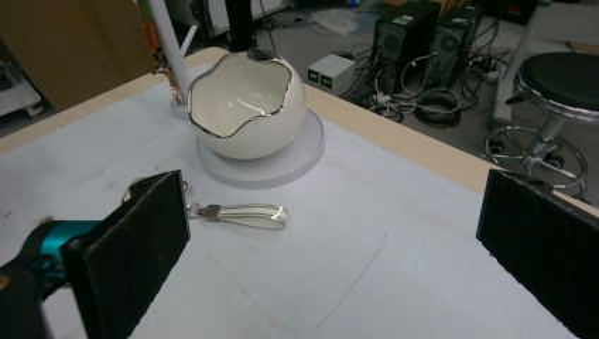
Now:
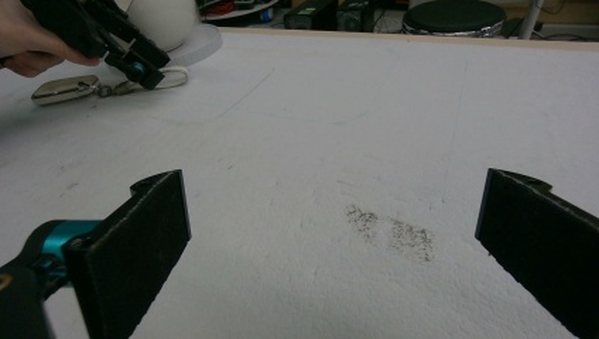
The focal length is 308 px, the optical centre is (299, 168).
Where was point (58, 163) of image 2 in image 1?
out of view
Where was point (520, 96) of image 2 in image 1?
out of view
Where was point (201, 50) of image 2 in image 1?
[302, 168]
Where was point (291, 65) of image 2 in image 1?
[406, 236]
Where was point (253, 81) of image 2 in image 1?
[360, 255]
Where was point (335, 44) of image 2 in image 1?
[462, 206]
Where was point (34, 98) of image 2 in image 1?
[124, 203]
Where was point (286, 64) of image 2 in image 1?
[400, 230]
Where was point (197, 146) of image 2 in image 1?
out of view
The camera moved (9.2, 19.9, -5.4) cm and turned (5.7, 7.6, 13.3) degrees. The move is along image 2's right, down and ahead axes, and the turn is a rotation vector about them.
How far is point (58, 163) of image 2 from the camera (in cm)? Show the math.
Same point in image 1: out of view, so can't triangulate
Estimated depth ≈ 26.7 cm
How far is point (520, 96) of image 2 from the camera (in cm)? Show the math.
Same point in image 1: out of view, so can't triangulate
Estimated depth ≈ 25.9 cm
